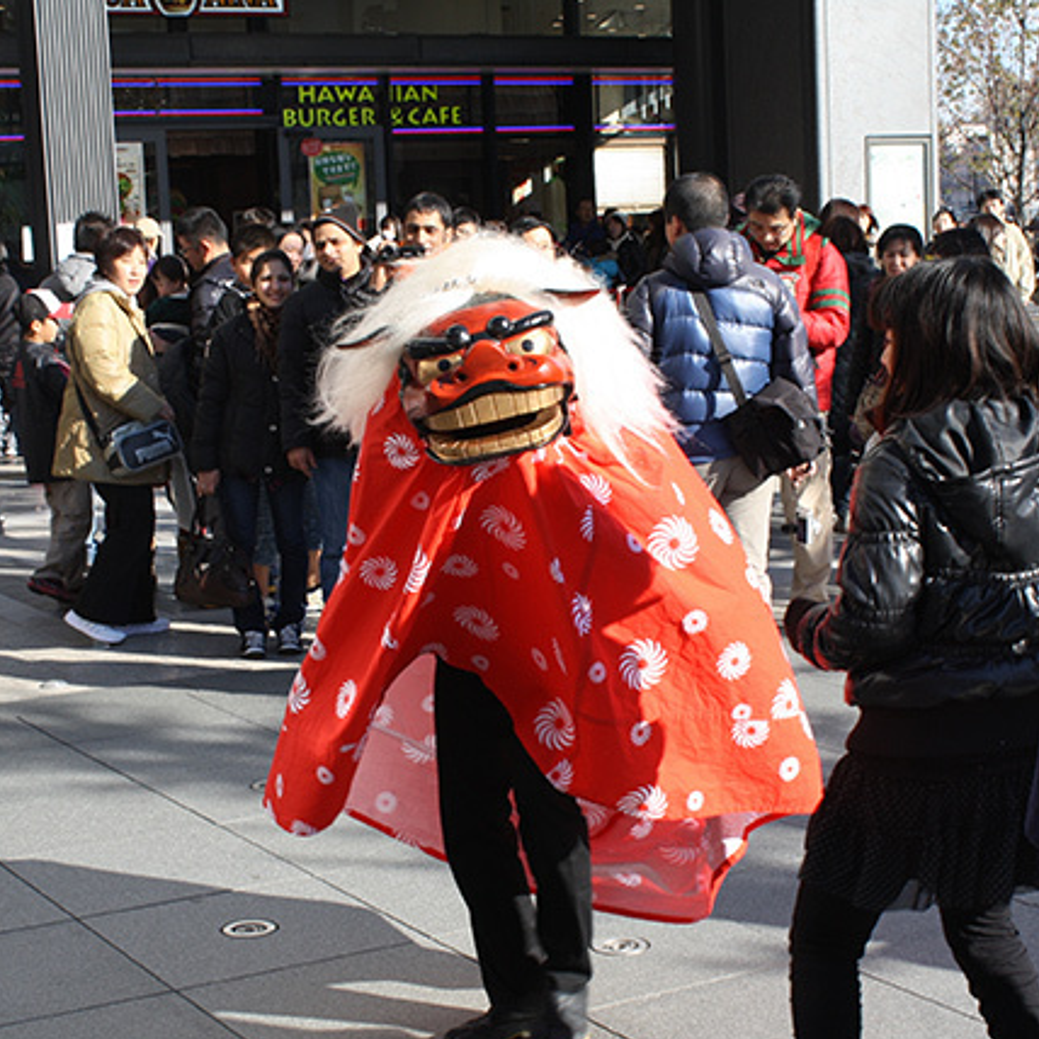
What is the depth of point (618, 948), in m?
4.348
